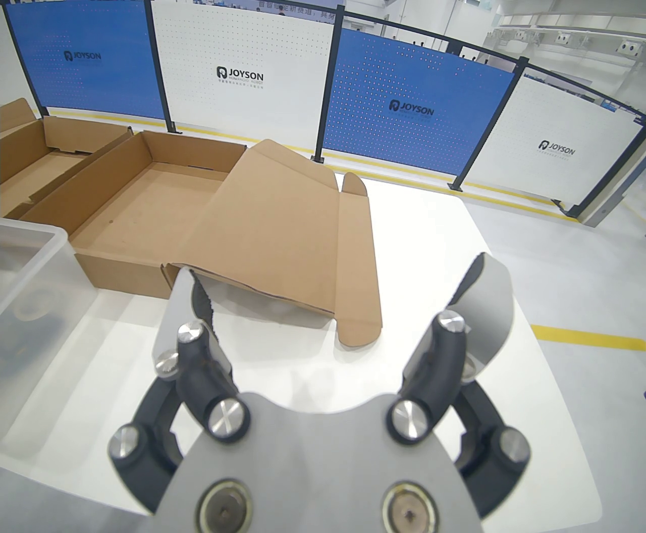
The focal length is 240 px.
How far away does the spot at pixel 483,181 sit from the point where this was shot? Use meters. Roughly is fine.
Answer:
2.4 m
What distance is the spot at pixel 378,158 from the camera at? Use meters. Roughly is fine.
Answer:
2.4 m
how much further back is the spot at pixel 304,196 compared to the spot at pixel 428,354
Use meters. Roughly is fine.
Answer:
0.4 m
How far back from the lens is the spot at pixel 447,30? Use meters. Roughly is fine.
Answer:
2.2 m
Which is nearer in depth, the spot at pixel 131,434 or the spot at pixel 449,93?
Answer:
the spot at pixel 131,434
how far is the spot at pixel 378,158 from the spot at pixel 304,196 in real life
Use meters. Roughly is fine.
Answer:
2.2 m
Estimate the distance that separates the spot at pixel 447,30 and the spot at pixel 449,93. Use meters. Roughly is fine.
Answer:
0.9 m
